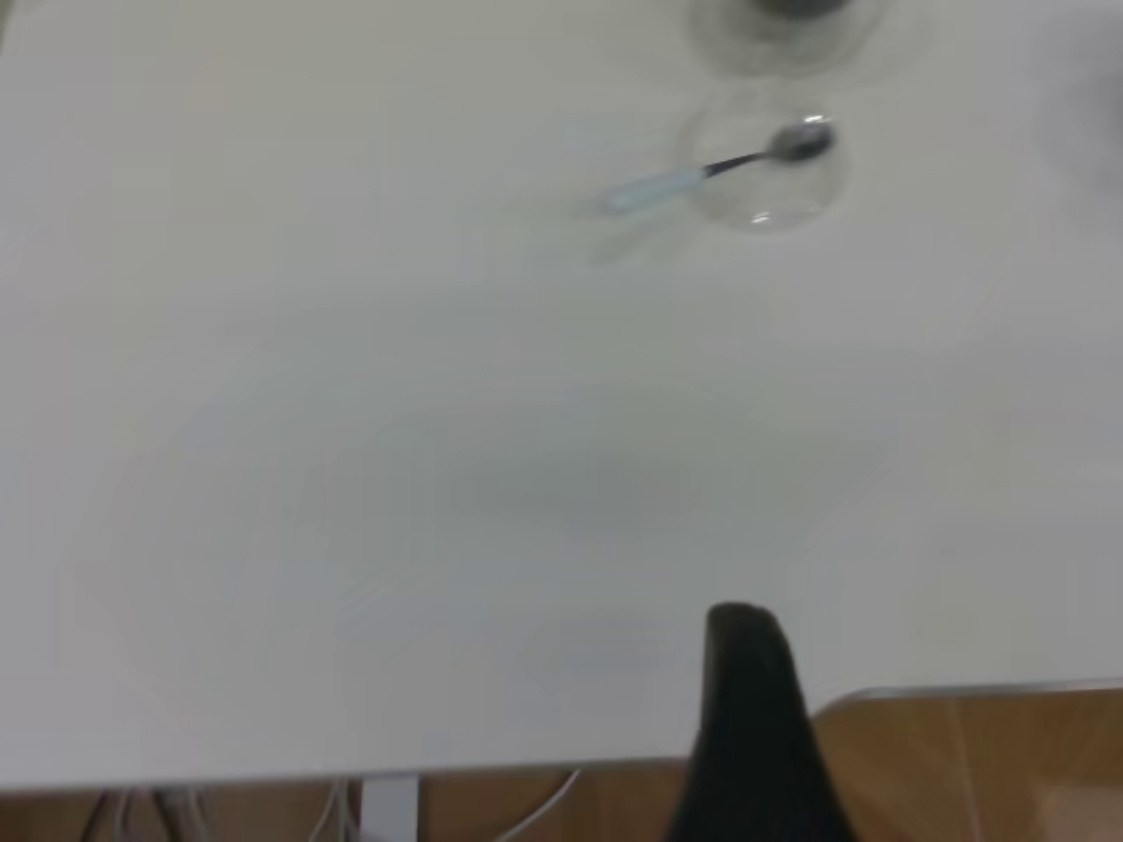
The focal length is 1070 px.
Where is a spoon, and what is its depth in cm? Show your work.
Pixel: (809, 139)
Endpoints: (613, 211), (832, 130)
Size in the image = √((832 - 613)² + (211 - 130)²) = 233 px
Physical size ≈ 12.9 cm
Depth = focal length × physical size / size in the image = 1070 × 12.9 / 233 = 59.2 cm
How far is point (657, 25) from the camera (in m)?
0.621
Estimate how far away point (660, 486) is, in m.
0.503
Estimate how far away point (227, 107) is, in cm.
60.0
